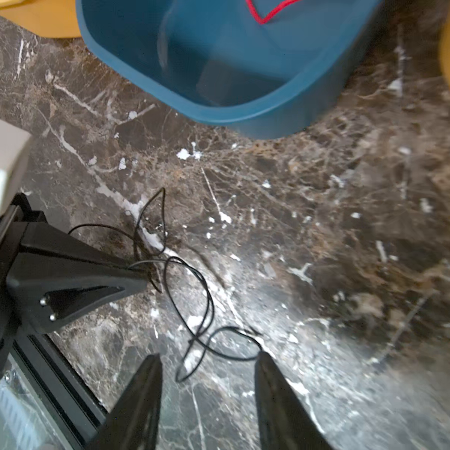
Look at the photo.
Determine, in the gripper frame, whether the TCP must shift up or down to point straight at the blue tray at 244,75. Up.
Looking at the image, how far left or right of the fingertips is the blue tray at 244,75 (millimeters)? 25 mm to the right.
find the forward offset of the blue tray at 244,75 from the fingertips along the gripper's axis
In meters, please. Around 0.122 m.
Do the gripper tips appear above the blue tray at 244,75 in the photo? No.
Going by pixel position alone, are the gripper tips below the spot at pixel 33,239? Yes.
